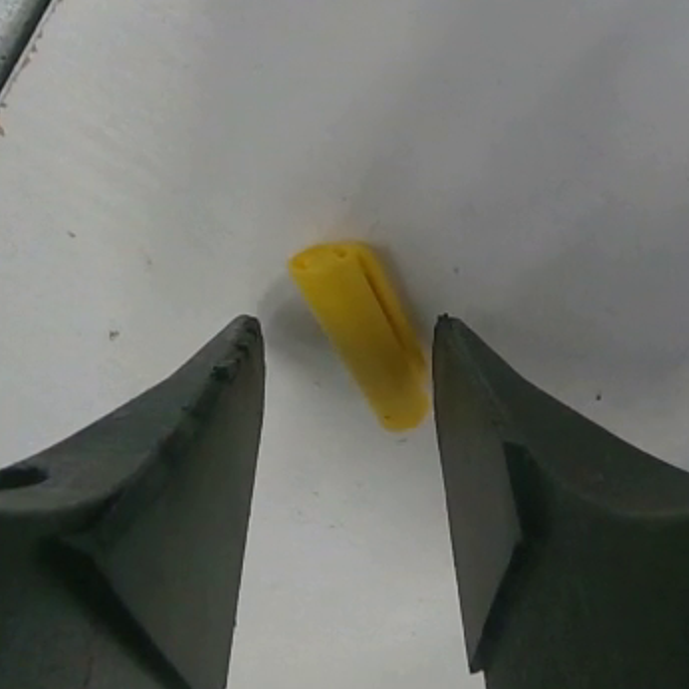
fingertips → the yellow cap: 0.6 inches
